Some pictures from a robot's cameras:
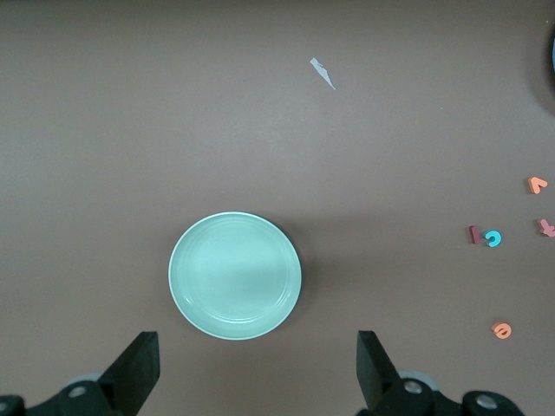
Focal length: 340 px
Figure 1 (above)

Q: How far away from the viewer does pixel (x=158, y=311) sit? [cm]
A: About 53.2 centimeters
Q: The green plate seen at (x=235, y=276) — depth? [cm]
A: About 51.8 centimeters
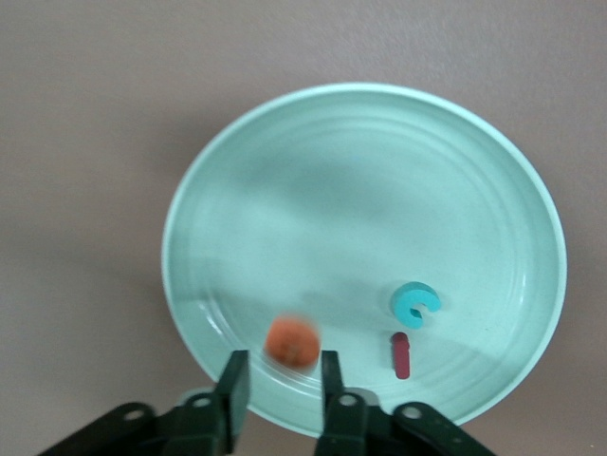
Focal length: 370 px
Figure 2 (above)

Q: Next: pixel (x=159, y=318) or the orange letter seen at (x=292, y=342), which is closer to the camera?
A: The orange letter seen at (x=292, y=342)
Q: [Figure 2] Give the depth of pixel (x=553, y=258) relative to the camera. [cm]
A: About 16.9 centimeters
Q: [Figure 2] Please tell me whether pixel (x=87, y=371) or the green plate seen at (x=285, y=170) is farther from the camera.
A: Pixel (x=87, y=371)
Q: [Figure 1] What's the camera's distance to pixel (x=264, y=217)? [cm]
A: About 51.5 centimeters
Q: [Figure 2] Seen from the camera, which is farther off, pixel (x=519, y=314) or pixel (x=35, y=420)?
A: Pixel (x=35, y=420)
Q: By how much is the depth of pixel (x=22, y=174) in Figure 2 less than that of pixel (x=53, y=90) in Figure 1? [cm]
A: 28.1 centimeters
